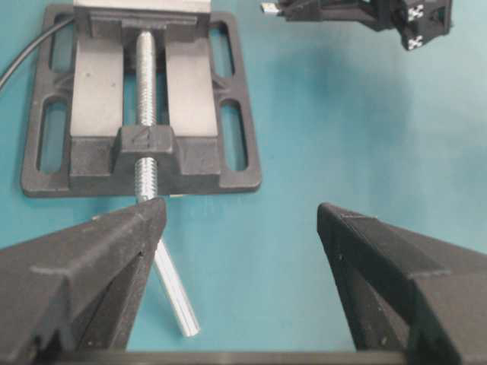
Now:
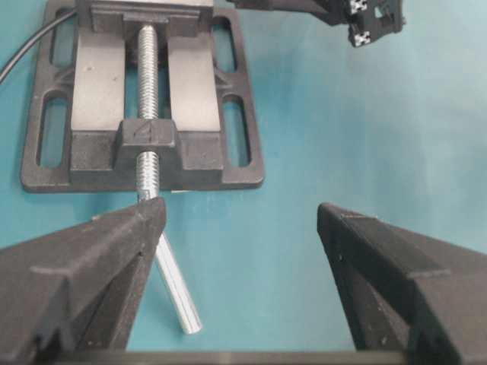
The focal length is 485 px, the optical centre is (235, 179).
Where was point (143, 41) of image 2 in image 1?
[141, 47]
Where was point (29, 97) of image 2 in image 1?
[29, 103]
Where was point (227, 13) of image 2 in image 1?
[225, 18]
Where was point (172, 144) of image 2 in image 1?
[170, 150]
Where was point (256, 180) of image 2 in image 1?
[253, 184]
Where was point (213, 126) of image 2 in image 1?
[210, 131]
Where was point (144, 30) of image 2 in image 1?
[142, 36]
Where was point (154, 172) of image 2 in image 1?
[153, 178]
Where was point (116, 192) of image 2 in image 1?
[115, 196]
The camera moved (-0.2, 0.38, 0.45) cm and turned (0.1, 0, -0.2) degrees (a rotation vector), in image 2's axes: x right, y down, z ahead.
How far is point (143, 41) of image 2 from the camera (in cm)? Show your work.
Match in image 1: (141, 47)
Lens distortion: small
Without the rotation = (141, 47) rotated by (-0.1, 0, 0.2) degrees = (142, 48)
Parallax in y = 48 - 41 = 7 px, too small to triangulate
Depth by eye ≈ 34.6 cm
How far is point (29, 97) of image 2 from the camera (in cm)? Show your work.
Match in image 1: (29, 103)
Lens distortion: small
Without the rotation = (29, 103) rotated by (-0.1, 0, 0.2) degrees = (29, 103)
Parallax in y = 103 - 97 = 6 px, too small to triangulate
Depth by eye ≈ 35.4 cm
